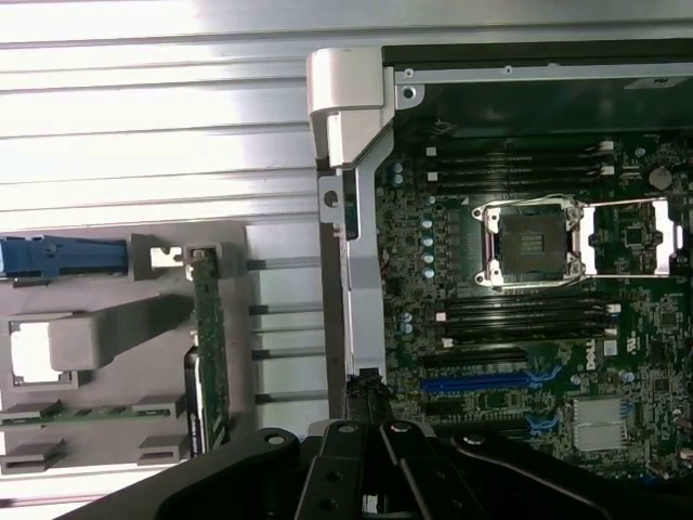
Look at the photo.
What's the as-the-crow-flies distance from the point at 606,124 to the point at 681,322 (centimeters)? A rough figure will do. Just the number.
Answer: 19
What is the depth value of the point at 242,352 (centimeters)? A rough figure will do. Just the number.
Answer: 37
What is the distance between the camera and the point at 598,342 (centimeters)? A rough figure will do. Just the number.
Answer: 37
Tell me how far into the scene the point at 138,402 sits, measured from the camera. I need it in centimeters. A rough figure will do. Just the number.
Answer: 35
